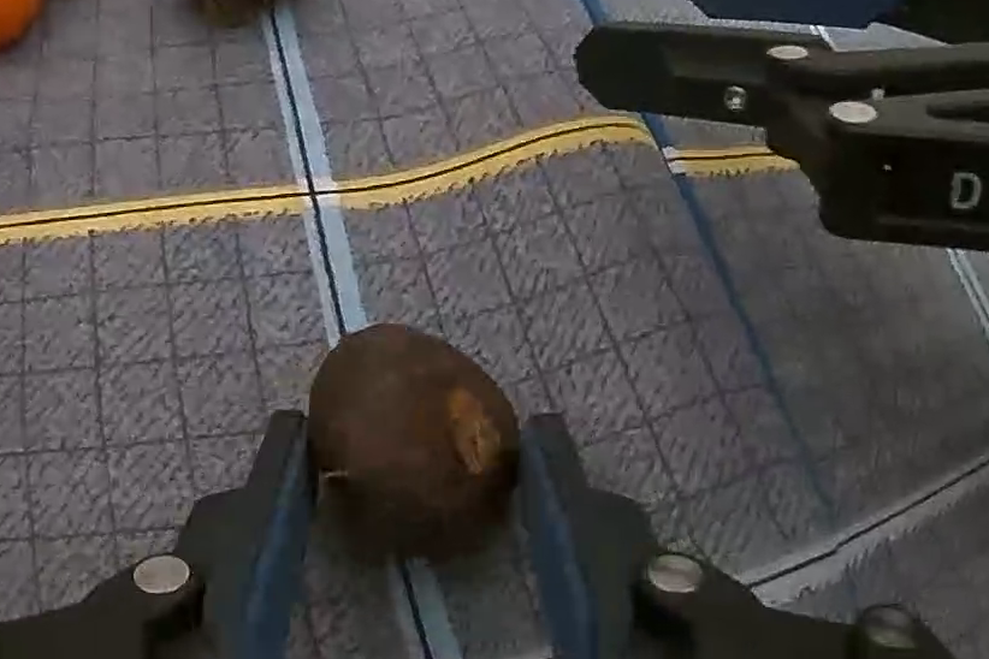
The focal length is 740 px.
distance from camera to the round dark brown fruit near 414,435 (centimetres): 10.7
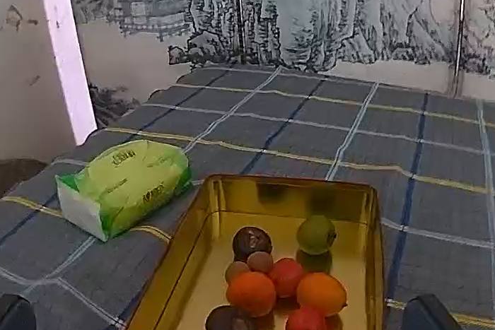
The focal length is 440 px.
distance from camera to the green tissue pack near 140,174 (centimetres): 46.7
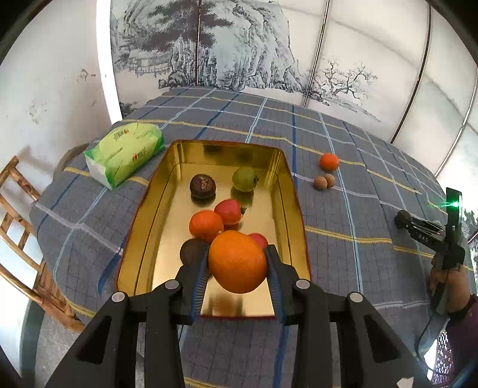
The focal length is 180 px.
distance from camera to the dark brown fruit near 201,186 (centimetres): 24.4
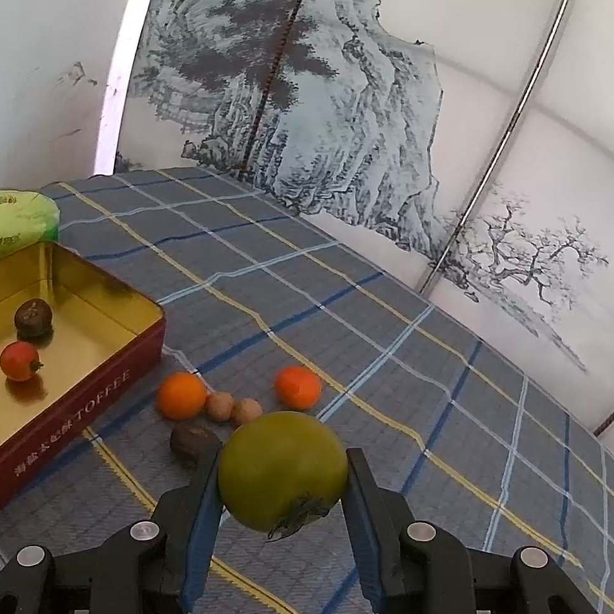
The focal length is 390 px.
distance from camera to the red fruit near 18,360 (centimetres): 25.0
